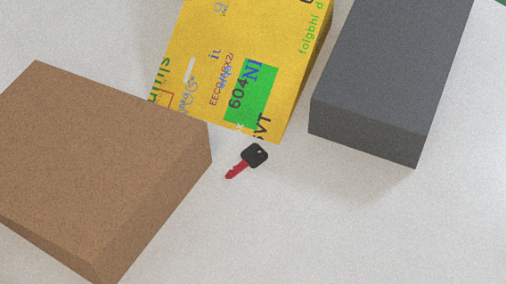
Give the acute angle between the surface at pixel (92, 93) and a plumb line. Approximately 72°.
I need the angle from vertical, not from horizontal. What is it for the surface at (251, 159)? Approximately 88°.
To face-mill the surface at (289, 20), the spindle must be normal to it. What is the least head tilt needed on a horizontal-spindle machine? Approximately 67°.
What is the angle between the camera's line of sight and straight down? Approximately 30°.
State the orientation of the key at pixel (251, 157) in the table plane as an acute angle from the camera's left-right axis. Approximately 41°.
